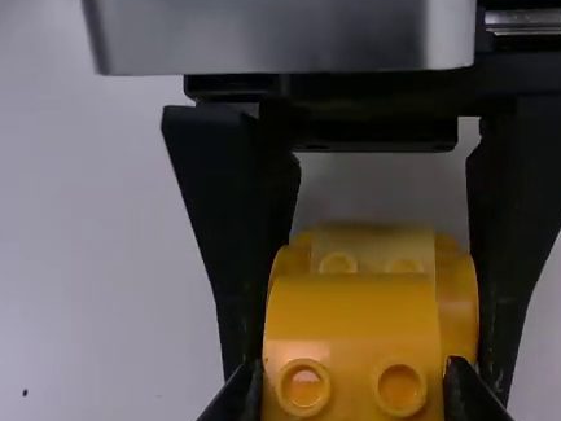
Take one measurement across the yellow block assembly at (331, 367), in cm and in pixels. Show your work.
Real size ≈ 3.1 cm
Endpoints: (264, 364), (442, 373)
Size in pixels = sqrt((442 - 264)^2 + (373 - 364)^2) = 178 px
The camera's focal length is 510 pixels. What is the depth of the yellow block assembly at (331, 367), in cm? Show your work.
Depth = focal length * real size / size in pixels = 510 * 3.1 / 178 = 8.9 cm
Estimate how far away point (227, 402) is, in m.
0.077
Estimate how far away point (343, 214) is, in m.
0.182
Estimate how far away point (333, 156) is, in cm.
19.6
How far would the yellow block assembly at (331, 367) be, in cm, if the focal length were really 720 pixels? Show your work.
Depth = focal length * real size / size in pixels = 720 * 3.1 / 178 = 12.5 cm
